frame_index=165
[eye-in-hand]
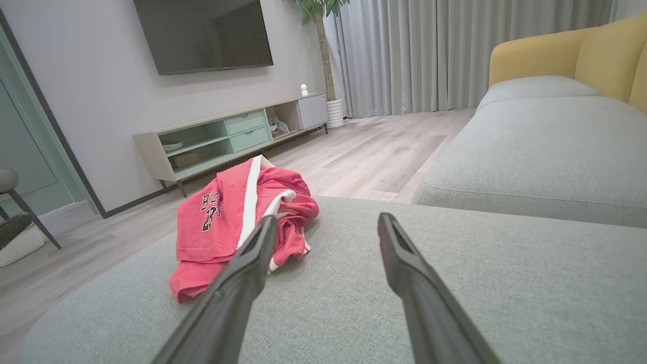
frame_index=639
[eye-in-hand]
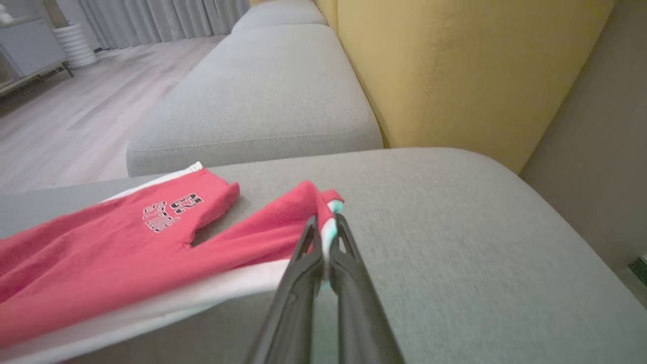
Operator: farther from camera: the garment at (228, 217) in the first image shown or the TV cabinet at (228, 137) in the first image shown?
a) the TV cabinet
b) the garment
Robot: a)
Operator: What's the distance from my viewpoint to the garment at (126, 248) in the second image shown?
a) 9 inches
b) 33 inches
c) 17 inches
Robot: a)
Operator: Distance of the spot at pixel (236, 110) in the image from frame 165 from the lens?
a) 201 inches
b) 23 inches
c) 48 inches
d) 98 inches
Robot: d)
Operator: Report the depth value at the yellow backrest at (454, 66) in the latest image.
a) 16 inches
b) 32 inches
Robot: a)
